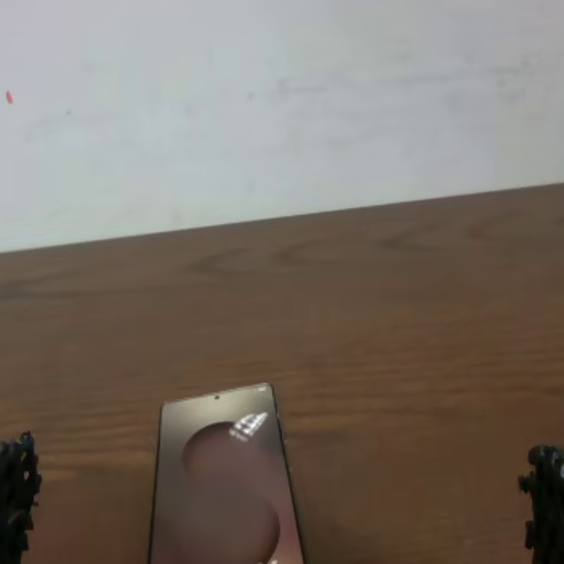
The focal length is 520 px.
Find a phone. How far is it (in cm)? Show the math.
Pixel: (223, 511)
Opposite edges: (156, 480), (289, 480)
Span in pixels = 289 - 156 = 133 px
Actual span ~ 7.8 cm
Depth = focal length * actual span / span in pixels = 520 * 7.8 / 133 = 30.5 cm
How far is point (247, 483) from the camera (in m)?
0.296
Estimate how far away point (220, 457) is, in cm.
31.4
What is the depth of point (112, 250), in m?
0.574
